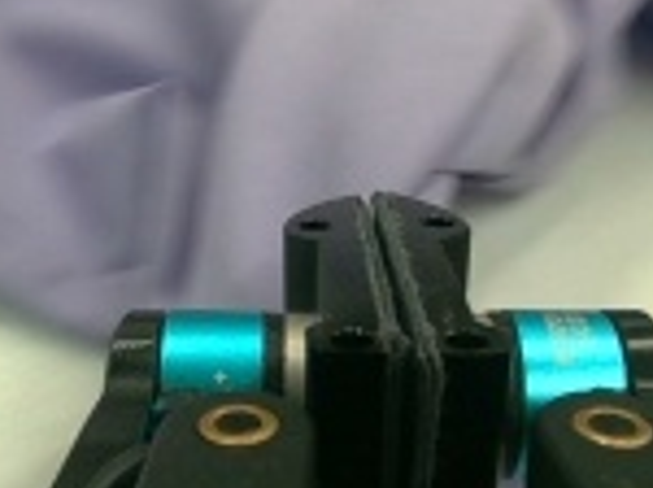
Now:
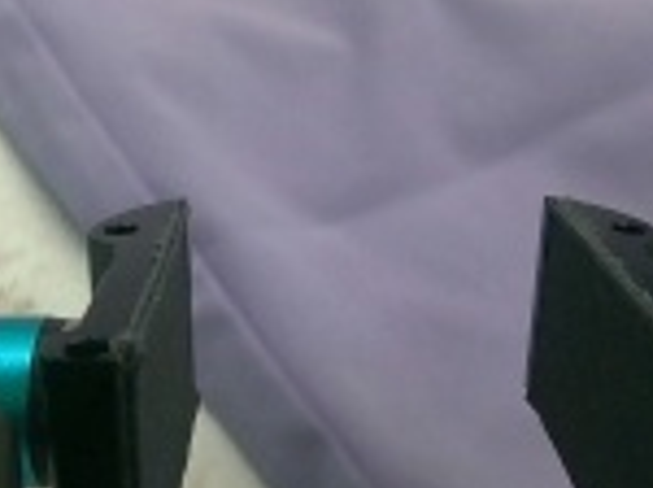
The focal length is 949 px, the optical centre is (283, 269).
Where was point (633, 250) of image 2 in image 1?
moved
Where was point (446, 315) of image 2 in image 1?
hidden
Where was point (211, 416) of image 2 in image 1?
out of view
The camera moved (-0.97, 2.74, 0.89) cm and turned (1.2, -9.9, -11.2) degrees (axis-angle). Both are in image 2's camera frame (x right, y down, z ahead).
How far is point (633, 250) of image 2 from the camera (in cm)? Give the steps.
Match in image 1: it moved, so can't triangulate
Depth by eye ~ 9.2 cm
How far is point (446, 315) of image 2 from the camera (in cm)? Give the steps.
Match in image 1: hidden, so can't triangulate
Depth by eye ~ 13.5 cm
